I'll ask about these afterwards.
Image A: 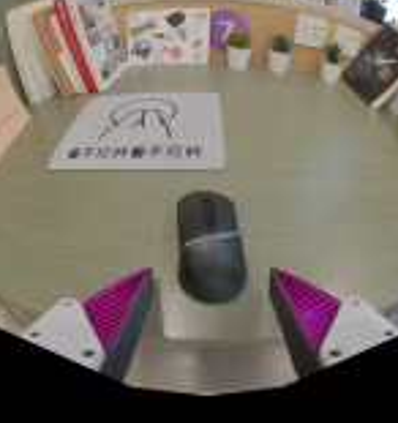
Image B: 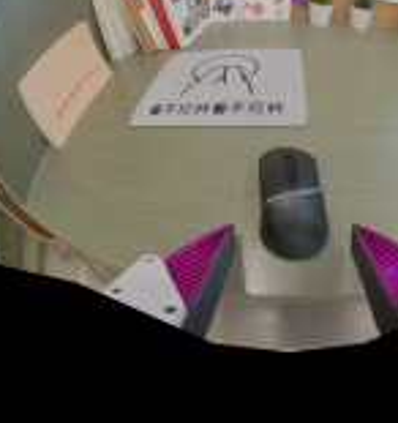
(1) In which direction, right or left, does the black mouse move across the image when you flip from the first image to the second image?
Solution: Right.
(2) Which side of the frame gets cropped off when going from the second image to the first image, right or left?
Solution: Left.
